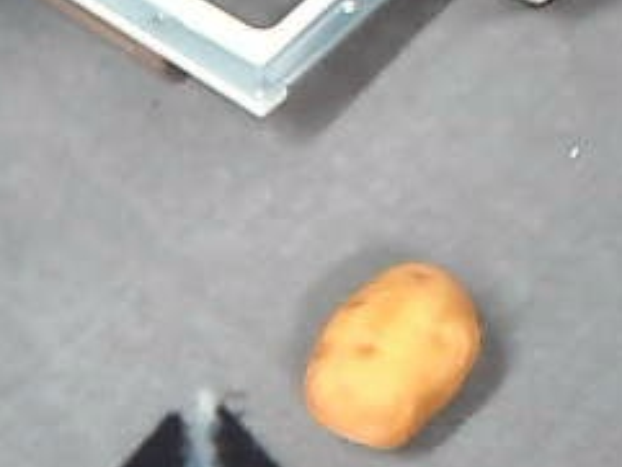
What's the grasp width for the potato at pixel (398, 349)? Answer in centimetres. I'd say 6.0 cm.
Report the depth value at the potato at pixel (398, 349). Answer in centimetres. About 48.9 cm from the camera.
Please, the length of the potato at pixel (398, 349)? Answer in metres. Approximately 0.085 m.
